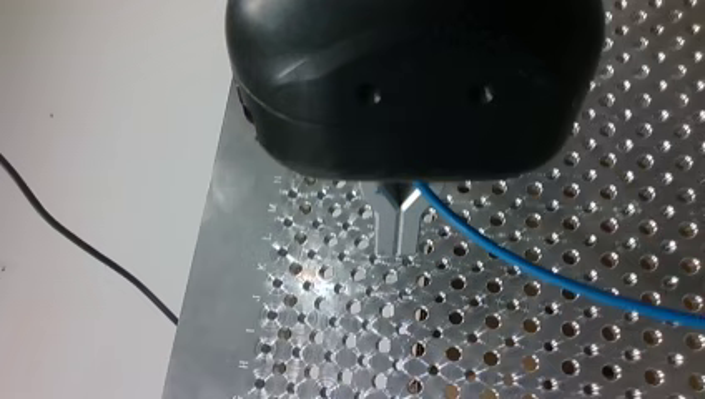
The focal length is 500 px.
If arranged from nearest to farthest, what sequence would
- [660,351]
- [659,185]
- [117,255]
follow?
[660,351]
[659,185]
[117,255]

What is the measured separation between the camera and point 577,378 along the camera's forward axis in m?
0.270

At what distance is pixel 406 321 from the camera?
0.977 ft

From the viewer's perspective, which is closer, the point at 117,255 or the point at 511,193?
the point at 511,193

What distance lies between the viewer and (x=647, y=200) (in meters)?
0.289

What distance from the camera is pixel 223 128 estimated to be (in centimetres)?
36.8

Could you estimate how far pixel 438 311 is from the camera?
29.5 cm

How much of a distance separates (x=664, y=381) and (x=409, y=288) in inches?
5.50

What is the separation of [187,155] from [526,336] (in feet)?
0.888

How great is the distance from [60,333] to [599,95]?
1.304ft

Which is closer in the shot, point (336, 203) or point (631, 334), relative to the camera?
point (631, 334)

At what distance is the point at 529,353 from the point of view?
0.279 metres

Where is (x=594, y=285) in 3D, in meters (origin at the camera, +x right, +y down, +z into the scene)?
(0.132, 0.041, 0.282)

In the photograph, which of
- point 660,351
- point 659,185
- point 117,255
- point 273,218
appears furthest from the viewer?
point 117,255

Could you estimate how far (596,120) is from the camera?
1.015 ft

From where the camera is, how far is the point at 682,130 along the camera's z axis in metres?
0.296

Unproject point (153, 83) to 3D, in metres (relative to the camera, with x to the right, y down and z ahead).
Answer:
(-0.166, -0.103, 0.414)

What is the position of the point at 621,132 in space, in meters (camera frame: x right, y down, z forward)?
(0.158, -0.047, 0.304)

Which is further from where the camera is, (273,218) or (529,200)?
(273,218)

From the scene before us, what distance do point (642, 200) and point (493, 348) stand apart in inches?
4.73

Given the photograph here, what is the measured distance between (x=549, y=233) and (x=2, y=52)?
50.0cm

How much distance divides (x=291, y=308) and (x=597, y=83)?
237mm

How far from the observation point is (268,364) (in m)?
0.307
